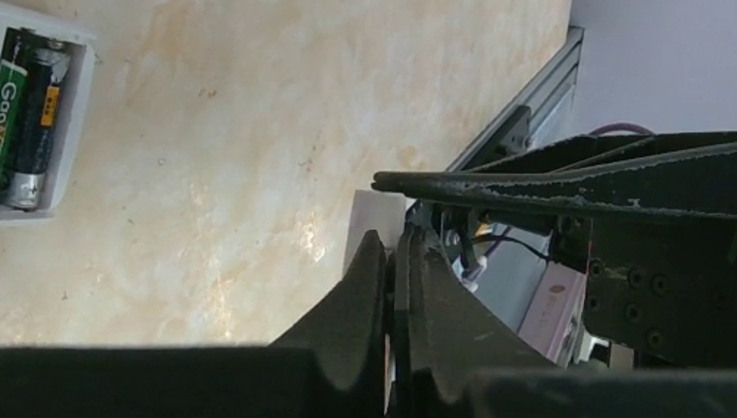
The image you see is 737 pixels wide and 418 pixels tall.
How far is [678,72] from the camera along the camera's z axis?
710 millimetres

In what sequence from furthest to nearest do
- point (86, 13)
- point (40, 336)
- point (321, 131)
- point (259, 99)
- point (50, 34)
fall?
1. point (321, 131)
2. point (259, 99)
3. point (40, 336)
4. point (86, 13)
5. point (50, 34)

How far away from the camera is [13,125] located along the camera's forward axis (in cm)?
16.0

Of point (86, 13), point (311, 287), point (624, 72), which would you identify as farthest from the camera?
point (624, 72)

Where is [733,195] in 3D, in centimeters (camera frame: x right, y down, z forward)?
(7.6, -0.3, 12.9)

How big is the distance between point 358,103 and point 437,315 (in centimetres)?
24.4

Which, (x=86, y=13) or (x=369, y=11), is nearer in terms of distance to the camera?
(x=86, y=13)

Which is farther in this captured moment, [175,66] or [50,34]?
[175,66]

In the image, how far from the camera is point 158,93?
0.213 metres

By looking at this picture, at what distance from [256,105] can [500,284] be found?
515 millimetres

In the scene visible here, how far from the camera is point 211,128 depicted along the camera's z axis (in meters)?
0.241

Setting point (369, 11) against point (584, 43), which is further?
point (584, 43)

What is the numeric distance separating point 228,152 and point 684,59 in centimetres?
62.7

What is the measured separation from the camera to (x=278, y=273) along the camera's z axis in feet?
1.029

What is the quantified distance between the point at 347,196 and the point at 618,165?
0.728 ft

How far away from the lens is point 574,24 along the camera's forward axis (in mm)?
749

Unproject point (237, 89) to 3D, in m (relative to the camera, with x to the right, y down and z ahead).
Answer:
(-0.051, -0.047, 0.247)

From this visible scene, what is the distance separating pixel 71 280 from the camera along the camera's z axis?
207mm

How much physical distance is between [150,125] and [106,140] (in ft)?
0.058

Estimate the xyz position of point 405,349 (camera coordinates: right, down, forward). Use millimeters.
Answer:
(5, 19, 89)

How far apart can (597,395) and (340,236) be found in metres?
0.326

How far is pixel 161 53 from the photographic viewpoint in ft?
0.685

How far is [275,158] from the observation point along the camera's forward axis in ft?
0.929
